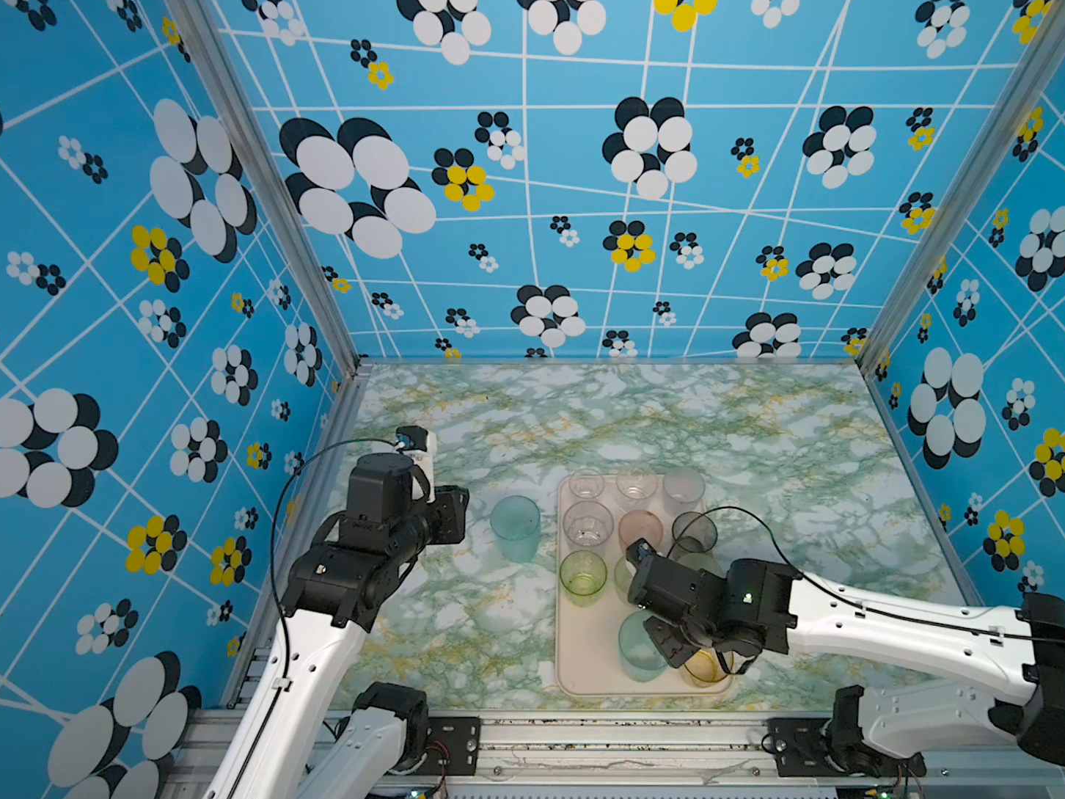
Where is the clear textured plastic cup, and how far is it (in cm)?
(678, 484), 93.7 cm
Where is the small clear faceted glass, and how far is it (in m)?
(635, 484), 0.881 m
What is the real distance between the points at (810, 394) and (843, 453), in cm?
15.8
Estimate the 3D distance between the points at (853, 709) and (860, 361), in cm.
82.1
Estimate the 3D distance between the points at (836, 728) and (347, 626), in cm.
59.4
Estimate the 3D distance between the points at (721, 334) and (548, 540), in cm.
61.1
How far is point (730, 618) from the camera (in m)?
0.513
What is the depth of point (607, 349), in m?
1.250
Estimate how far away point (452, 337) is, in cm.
123.0
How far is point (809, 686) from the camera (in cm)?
80.4
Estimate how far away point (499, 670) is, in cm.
82.3
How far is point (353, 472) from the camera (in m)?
0.530
